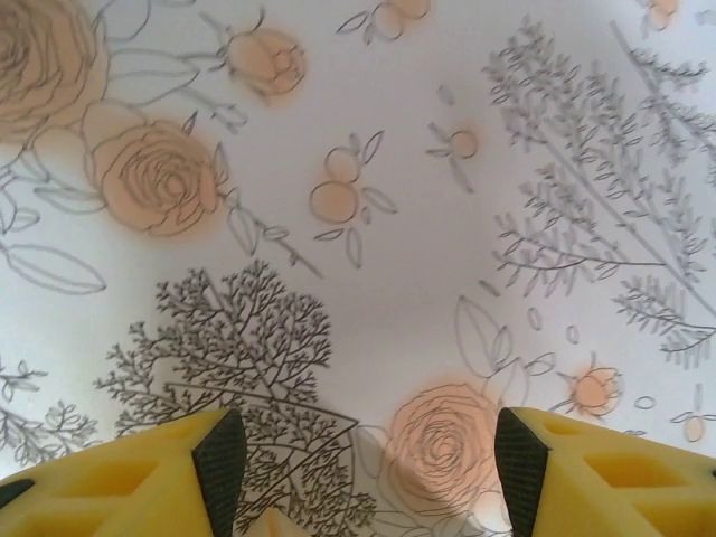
What depth does the camera see the surface at x=582, y=386 at? (in centimetres) No need to be exact. Return JSON.
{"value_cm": 14}
Which one is deeper in the image, the surface at x=646, y=201 or the surface at x=339, y=486? Return JSON.
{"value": "surface at x=646, y=201"}
Report the depth value at the surface at x=696, y=256. (in centimetres) No need to be exact. Return JSON.
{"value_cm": 15}
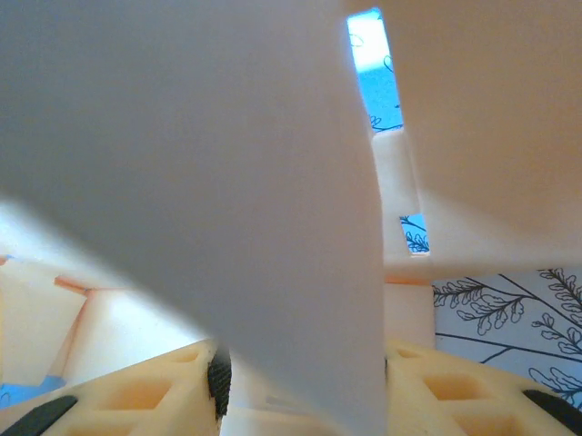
What depth does the camera see the surface at x=532, y=327 at? (in centimetres) No need to be exact. Return JSON.
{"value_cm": 9}
Which one is deeper in the image, the surface at x=15, y=276 or the surface at x=420, y=312? Return JSON.
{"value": "surface at x=15, y=276"}
Report the depth value at the surface at x=99, y=374. (in centimetres) No need to be exact. Return JSON.
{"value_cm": 14}
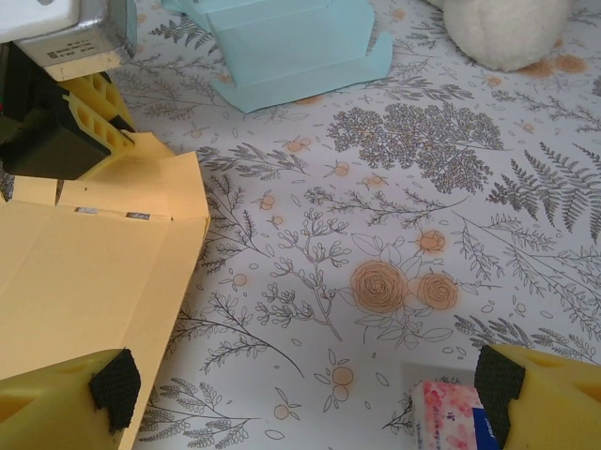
What depth does the camera see the surface at x=281, y=227 at? (in centimetres) No need to be exact. Return JSON.
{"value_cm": 28}
Which one is deeper in the image, the surface at x=351, y=410 or the surface at x=426, y=147? Return JSON.
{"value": "surface at x=426, y=147"}
Report the depth value at the surface at x=330, y=277. (in centimetres) No need to be exact. Return JSON.
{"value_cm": 26}
